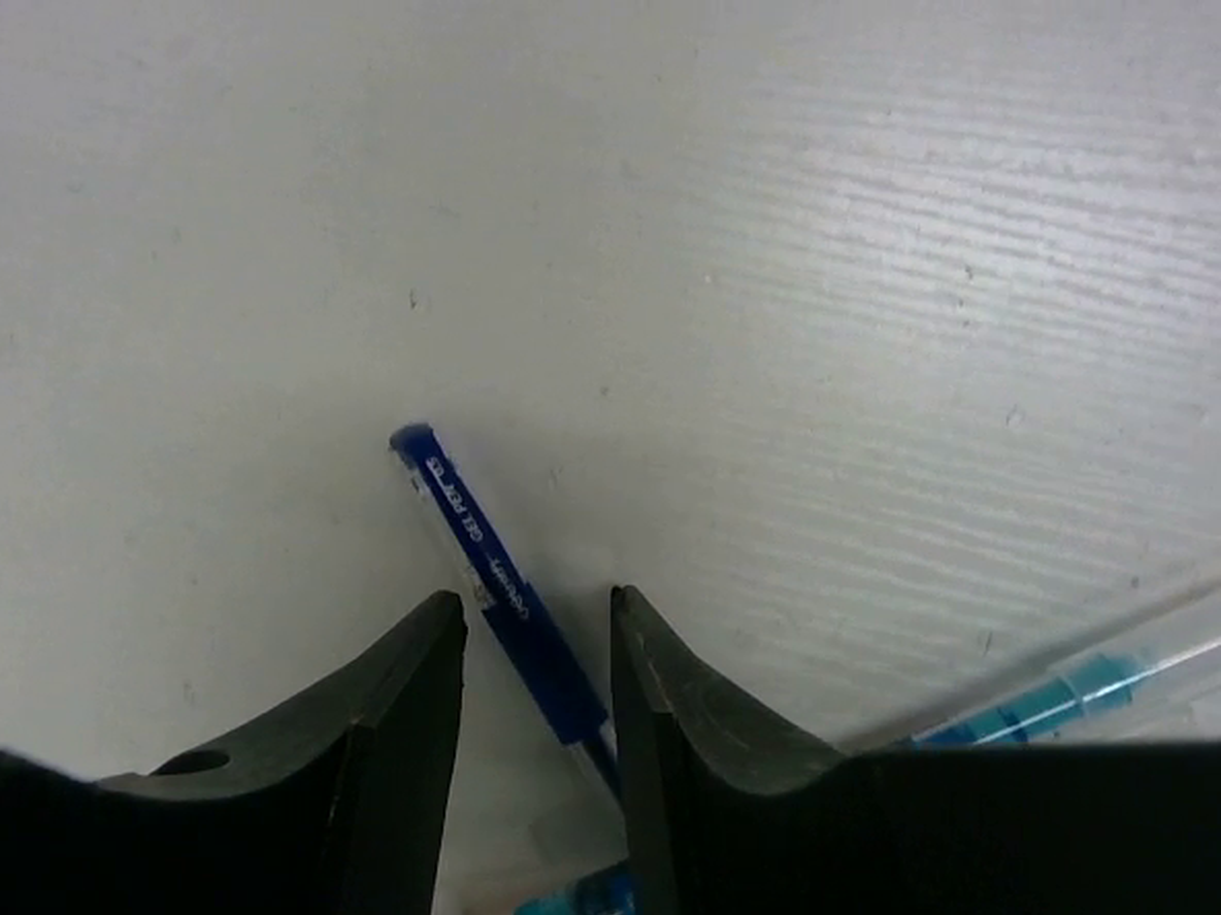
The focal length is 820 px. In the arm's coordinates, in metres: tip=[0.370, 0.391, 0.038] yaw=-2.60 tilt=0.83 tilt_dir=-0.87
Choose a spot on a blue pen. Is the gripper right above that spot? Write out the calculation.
Blue pen: at (512, 608)
Spot straight below the gripper: (537, 605)
Offset right in the image ≈ -0.004 m
Offset up in the image ≈ -0.001 m
Image right, in the arm's axes = (cos(yaw), sin(yaw)) = (cos(-2.60), sin(-2.60)) = (-0.857, -0.516)
Image up, in the arm's axes = (-sin(yaw), cos(yaw)) = (0.516, -0.857)
Move = offset right × image right + offset up × image up = -0.004 × (-0.857, -0.516) + (-0.001) × (0.516, -0.857) = (0.003, 0.003) m
New position = tip + move = (0.370, 0.391) + (0.003, 0.003) = (0.373, 0.394) m
Distance to move = √(0.003² + 0.003²) = 0.004 m
Lined up (within 0.02 m)? 0.004 < 0.02, so yes
